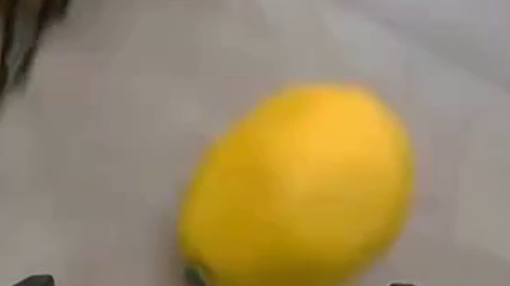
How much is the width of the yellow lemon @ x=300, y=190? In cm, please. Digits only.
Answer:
4.3
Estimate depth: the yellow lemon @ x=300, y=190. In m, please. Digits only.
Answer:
0.126
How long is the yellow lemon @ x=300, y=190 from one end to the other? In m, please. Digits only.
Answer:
0.063
